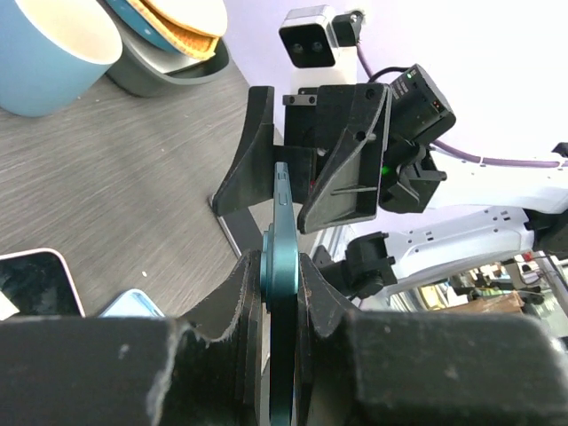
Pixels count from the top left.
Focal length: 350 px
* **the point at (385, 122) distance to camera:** 0.260m
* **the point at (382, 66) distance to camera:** 0.703m
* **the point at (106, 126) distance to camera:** 0.387m
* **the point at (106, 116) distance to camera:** 0.393m
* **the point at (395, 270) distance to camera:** 0.528m
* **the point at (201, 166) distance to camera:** 0.499m
